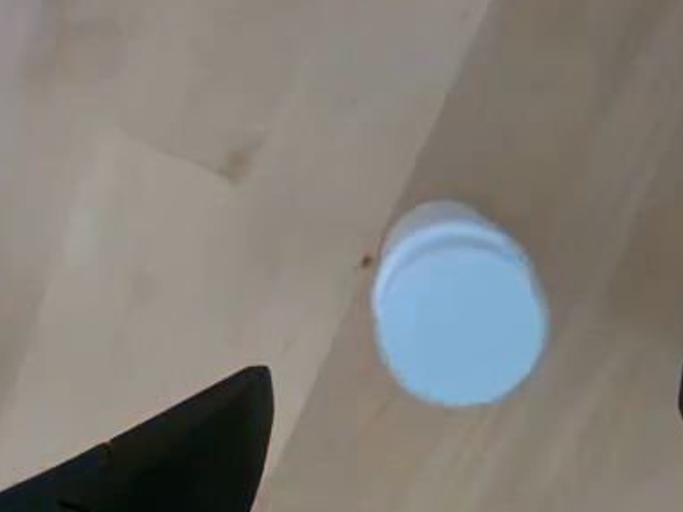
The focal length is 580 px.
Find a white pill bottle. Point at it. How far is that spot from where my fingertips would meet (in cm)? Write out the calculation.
Where the fingertips would meet: pixel (474, 380), depth ≈ 11.0 cm
White pill bottle: pixel (461, 302), depth ≈ 12.1 cm
Ahead = object depth - fingertip depth = 12.1 - 11.0 = 1.1 cm
Right of the fingertips ≈ -0.2 cm
Down from the fingertips ≈ -1.4 cm
Straight-line distance = √(ahead² + right² + down²) = √(1.1² + (-0.2)² + (-1.4)²) = 1.8 cm
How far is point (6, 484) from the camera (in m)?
0.208
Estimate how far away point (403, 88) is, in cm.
17.9
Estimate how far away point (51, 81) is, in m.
0.176
